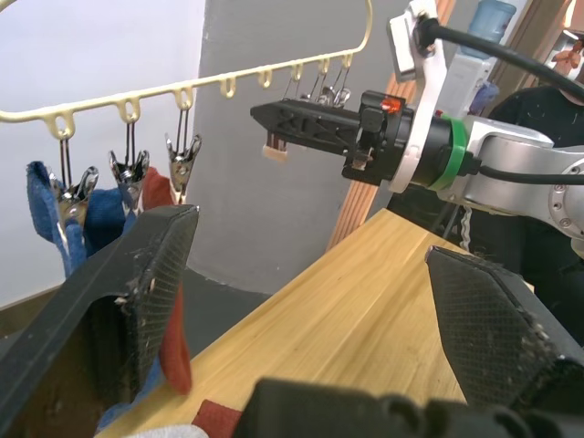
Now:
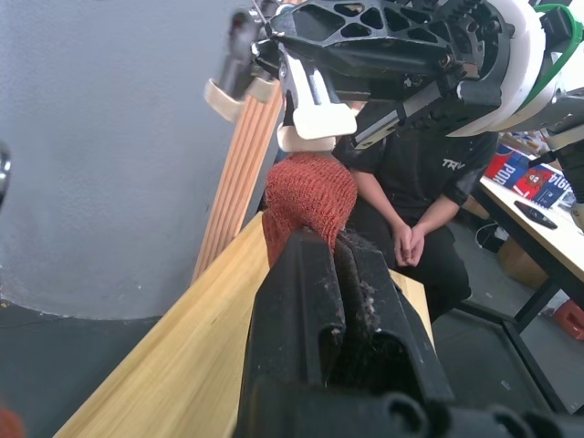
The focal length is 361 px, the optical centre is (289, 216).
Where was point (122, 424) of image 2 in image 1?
[277, 332]
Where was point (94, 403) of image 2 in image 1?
[261, 317]
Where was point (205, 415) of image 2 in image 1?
[329, 339]
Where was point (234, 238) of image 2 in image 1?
[359, 226]
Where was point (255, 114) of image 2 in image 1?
hidden
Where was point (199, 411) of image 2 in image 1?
[325, 336]
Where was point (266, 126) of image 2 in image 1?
hidden
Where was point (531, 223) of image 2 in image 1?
out of view
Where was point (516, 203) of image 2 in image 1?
out of view
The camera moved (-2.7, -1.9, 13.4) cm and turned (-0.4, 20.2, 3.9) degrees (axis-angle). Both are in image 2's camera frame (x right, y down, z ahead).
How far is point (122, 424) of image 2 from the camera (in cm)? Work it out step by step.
In image 1: (277, 332)
Lens distortion: small
With the camera's turn undone = (277, 332) rotated by (0.4, -20.2, -3.9) degrees = (152, 343)
Shift in y = 343 - 424 = -81 px
Pixels from centre = 343 - 216 = 127 px
Depth = (focal length × move down - pixels from centre × move ahead) / shift = (361 × (-1.9) - 127 × 13.4) / (-81) = (-685.9 - 1701.8) / (-81) = -2387.7 / (-81) = 29.5 cm
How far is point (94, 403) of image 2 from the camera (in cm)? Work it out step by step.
In image 1: (261, 317)
Lens distortion: small
With the camera's turn undone = (261, 317) rotated by (0.4, -20.2, -3.9) degrees = (132, 330)
Shift in y = 330 - 403 = -73 px
Pixels from centre = 330 - 216 = 114 px
Depth = (focal length × move down - pixels from centre × move ahead) / shift = (361 × (-1.9) - 114 × 13.4) / (-73) = (-685.9 - 1527.6) / (-73) = -2213.5 / (-73) = 30.3 cm
